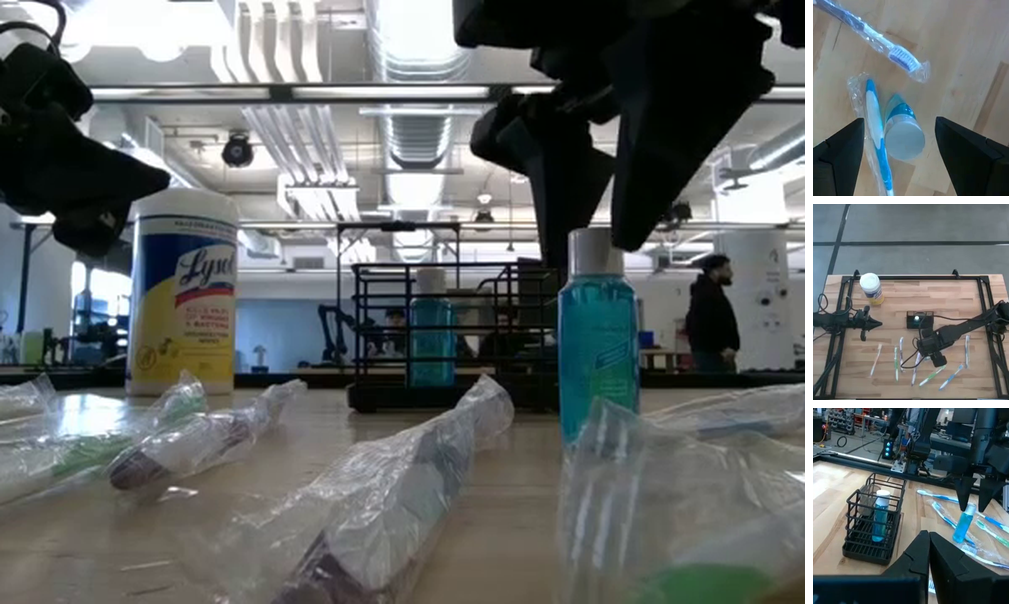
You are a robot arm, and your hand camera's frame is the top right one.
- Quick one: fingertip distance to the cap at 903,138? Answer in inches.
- 0.5 in
